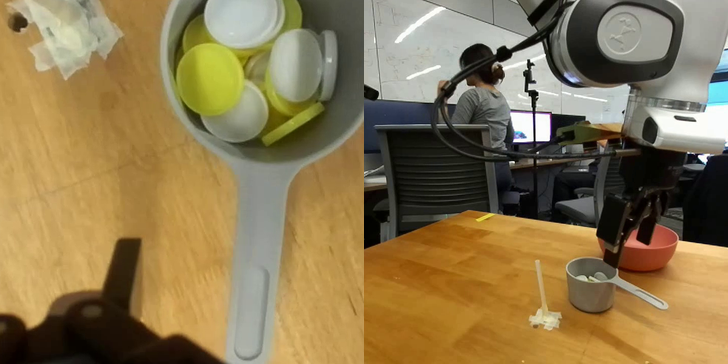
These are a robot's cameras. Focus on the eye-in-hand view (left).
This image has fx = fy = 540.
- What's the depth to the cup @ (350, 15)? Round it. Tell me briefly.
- I'd estimate 22 centimetres.
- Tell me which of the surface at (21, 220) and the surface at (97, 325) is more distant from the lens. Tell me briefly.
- The surface at (21, 220) is more distant.
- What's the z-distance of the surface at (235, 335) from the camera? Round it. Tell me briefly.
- It's roughly 22 centimetres from the lens.
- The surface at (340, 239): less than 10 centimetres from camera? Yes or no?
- no
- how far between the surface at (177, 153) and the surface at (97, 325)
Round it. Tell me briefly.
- 16 centimetres or so.
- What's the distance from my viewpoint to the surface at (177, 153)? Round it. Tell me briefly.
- 27 centimetres or so.
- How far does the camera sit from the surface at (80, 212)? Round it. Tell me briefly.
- Maybe 27 centimetres.
